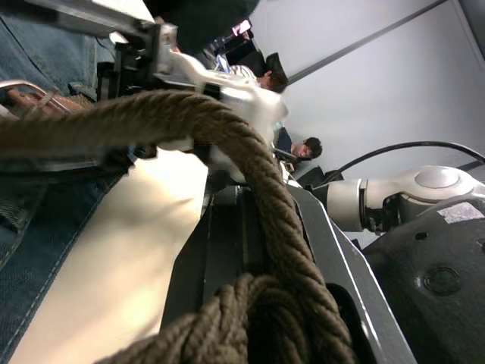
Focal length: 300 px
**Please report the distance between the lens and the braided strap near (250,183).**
approx. 6.8 cm

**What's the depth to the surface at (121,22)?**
approx. 15.4 cm

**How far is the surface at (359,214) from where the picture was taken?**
approx. 32.4 cm

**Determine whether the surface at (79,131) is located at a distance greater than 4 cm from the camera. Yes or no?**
yes

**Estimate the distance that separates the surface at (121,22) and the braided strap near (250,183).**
approx. 13.6 cm

